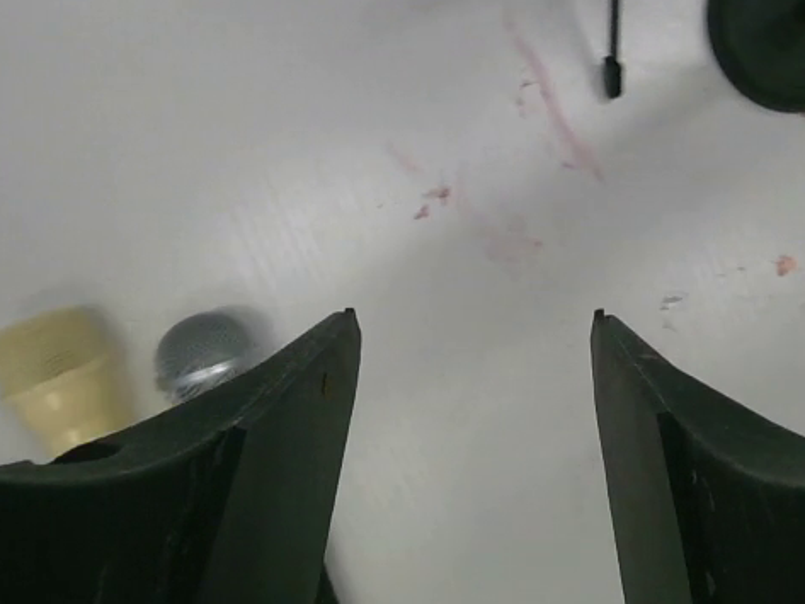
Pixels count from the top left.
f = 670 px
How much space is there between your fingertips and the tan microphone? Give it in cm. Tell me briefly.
That's about 26.4 cm.
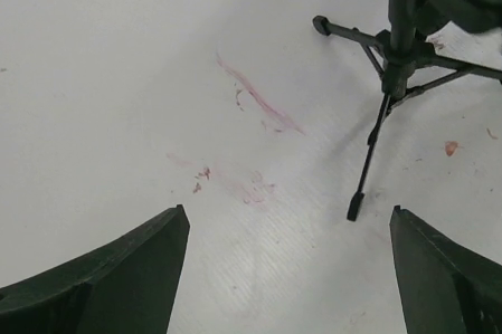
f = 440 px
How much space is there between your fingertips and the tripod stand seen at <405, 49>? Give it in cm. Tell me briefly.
That's about 16.6 cm.
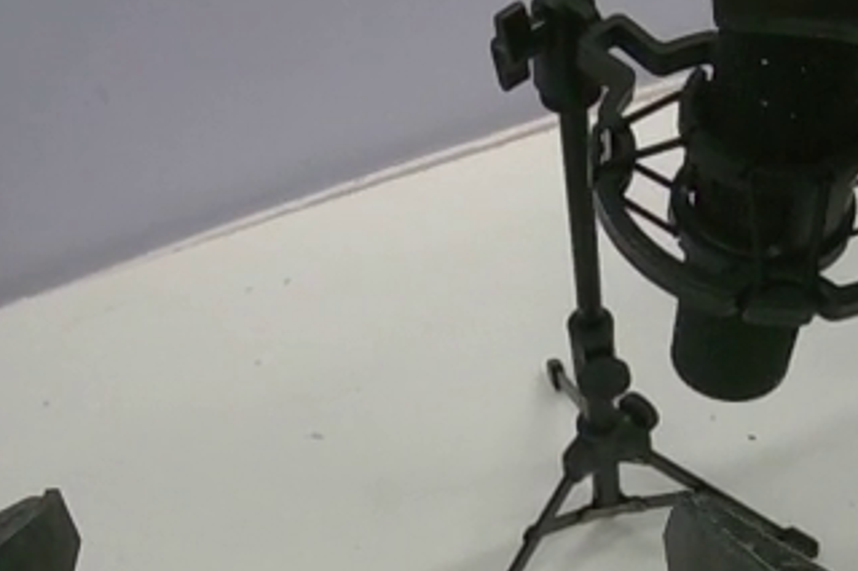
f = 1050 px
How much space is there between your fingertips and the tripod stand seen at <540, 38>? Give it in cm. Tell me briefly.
That's about 21.1 cm.
